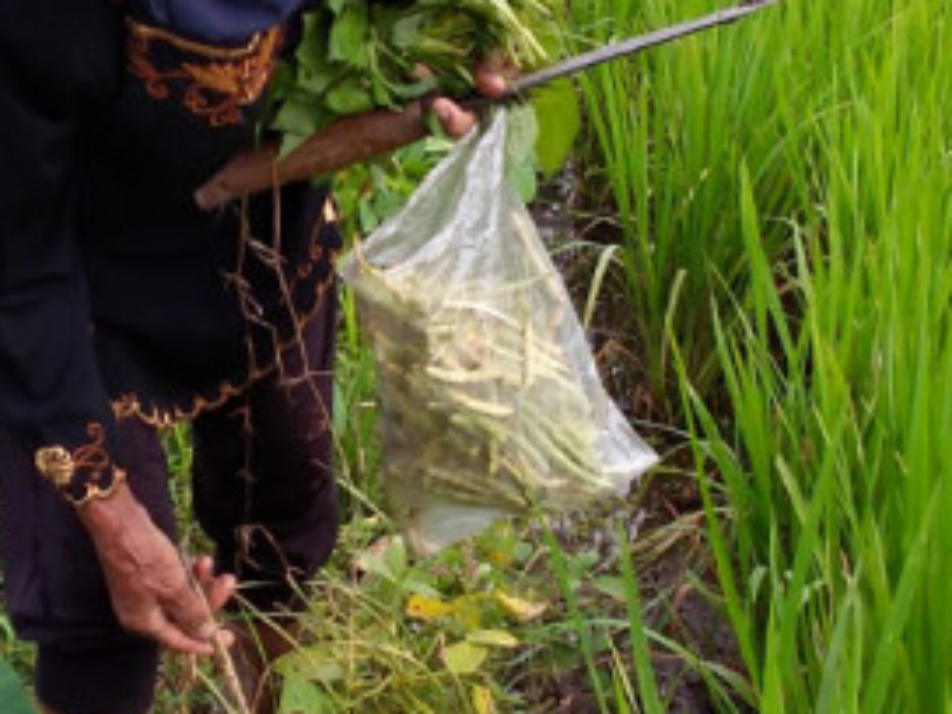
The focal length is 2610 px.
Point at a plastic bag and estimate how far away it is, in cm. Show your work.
Pixel: (481, 358)
Edges: (435, 169), (519, 509)
Size in the image = √((519 - 435)² + (509 - 169)²) = 350 px
Real size ≈ 27.7 cm
Distance from the camera = focal length · real size / size in the image = 2610 · 27.7 / 350 = 206.6 cm
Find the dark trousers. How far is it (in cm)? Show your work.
Pixel: (229, 505)
Edges: (26, 642), (330, 400)
Size in the image = √((330 - 26)² + (642 - 400)²) = 389 px
Real size ≈ 33.6 cm
Distance from the camera = focal length · real size / size in the image = 2610 · 33.6 / 389 = 225.4 cm
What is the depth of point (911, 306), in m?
2.263
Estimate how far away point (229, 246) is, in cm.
210.1
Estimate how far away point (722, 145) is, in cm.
292.5
